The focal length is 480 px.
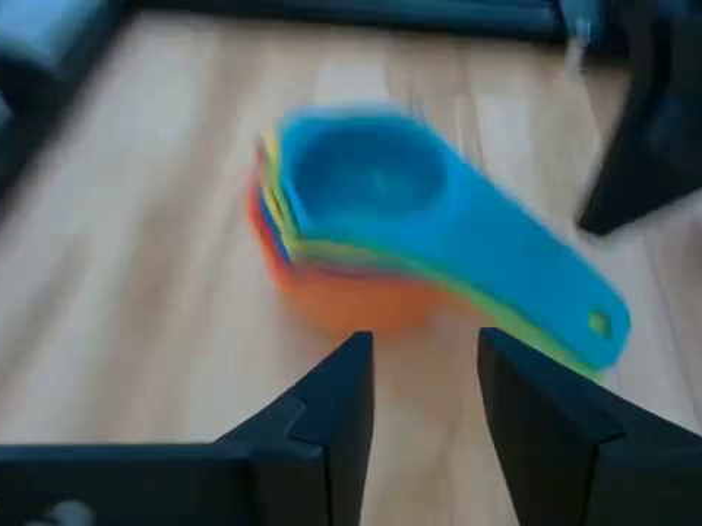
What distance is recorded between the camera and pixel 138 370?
201 mm

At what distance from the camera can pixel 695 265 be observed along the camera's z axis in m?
0.235

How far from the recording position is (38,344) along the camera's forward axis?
0.207m

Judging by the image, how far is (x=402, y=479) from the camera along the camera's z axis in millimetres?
175

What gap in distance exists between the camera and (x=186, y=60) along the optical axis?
0.336m

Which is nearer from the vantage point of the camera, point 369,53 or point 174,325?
point 174,325

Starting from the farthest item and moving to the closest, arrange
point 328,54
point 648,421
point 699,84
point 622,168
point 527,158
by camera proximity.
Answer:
point 328,54 > point 527,158 > point 622,168 > point 699,84 > point 648,421

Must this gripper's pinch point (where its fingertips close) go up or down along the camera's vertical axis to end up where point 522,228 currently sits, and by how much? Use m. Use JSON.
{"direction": "up", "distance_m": 0.032}

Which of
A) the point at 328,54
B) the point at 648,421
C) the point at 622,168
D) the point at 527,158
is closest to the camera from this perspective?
the point at 648,421

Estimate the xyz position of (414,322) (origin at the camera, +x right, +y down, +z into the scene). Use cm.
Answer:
(2.8, 2.6, 20.7)

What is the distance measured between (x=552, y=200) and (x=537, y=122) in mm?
72

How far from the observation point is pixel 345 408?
68 mm

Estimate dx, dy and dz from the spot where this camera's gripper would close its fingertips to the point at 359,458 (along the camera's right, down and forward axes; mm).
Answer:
(-16, 13, -28)

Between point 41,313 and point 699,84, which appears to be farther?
point 41,313

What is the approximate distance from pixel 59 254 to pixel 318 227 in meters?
0.150

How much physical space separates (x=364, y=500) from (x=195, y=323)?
10.4 centimetres

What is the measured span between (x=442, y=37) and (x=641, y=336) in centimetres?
26.4

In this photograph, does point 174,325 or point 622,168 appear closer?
point 622,168

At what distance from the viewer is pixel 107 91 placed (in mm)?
311

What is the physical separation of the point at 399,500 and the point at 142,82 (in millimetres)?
296

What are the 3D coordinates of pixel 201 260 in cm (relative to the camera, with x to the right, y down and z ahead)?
(-7.2, -0.1, 23.4)

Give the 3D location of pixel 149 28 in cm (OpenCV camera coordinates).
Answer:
(-14.7, -17.3, 35.8)

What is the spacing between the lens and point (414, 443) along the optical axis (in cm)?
18.3

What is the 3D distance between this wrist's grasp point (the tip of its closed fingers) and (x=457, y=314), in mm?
114

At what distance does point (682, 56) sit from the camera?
13.6 cm

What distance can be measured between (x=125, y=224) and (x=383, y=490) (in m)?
0.179

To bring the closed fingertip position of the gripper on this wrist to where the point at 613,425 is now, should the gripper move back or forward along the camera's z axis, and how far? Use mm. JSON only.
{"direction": "back", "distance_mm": 49}
